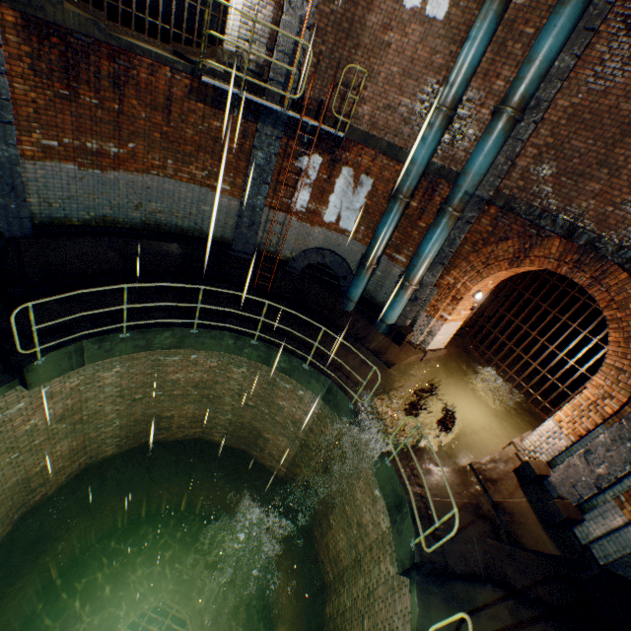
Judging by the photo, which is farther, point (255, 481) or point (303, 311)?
point (255, 481)

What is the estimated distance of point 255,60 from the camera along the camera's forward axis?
7312mm

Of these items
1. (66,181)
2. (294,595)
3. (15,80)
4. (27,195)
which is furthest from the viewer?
(294,595)

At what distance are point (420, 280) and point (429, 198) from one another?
2.19 meters

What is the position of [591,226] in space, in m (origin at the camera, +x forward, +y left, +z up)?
(6.41, -5.60, 1.81)

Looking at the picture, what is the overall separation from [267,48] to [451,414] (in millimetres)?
10111

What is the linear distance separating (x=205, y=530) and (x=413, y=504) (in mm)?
11733

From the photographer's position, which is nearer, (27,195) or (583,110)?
(583,110)

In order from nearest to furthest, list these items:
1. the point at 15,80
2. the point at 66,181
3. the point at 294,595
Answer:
1. the point at 15,80
2. the point at 66,181
3. the point at 294,595

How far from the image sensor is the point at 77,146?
23.1ft

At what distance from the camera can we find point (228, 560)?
13016mm

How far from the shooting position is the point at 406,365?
30.4ft

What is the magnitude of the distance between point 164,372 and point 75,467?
3573mm

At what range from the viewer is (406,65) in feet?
24.2

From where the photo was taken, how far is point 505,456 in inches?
283

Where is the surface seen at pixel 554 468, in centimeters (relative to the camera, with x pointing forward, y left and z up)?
(655, -496, -318)

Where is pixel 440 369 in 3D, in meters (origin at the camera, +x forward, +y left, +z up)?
(9.82, -3.88, -1.67)

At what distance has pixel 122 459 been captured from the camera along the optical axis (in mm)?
9805

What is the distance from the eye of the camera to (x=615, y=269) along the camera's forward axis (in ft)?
19.7

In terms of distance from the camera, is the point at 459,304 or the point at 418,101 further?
the point at 459,304

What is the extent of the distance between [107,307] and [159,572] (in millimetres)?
11567

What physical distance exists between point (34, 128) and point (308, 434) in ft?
31.2

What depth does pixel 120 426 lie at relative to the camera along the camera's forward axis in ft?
28.9
